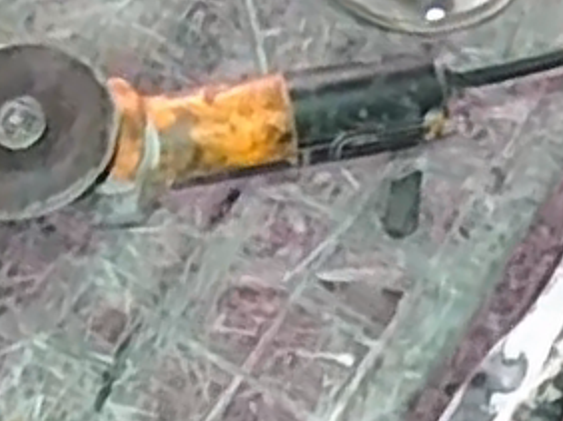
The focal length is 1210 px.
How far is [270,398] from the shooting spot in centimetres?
67.4

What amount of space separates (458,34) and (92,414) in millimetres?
316

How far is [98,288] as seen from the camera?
702 mm

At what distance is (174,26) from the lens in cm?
75.9

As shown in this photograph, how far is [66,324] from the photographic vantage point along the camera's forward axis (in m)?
0.698

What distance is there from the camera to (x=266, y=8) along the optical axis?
767 millimetres

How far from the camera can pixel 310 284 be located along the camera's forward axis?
0.692m

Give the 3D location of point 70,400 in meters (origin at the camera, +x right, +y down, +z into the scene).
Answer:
(-0.117, 0.105, 0.676)

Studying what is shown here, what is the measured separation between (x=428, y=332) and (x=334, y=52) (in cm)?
19.0

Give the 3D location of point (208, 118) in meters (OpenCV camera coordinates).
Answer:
(-0.041, -0.051, 0.669)

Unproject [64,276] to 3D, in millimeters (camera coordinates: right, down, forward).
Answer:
(-127, 38, 708)

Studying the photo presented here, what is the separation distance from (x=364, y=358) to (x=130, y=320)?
0.439 feet

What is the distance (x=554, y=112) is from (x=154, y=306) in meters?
0.265

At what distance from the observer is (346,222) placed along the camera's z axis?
709 mm

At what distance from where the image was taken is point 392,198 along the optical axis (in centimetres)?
71.6

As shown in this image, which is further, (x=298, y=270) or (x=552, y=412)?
(x=298, y=270)

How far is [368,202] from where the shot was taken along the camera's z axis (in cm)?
71.4

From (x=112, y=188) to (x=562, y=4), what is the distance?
30.8 centimetres

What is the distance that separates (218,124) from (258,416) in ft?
0.528
